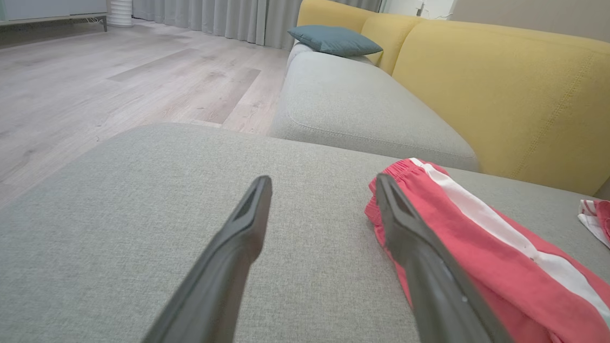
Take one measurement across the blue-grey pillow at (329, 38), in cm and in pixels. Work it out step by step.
Actual size ≈ 64.8 cm
Opposite edges: (288, 30), (382, 50)
Size in pixels = √((382 - 288)² + (50 - 30)²) = 96 px
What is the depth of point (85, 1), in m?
2.019
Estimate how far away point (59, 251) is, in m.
0.202
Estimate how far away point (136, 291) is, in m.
0.187
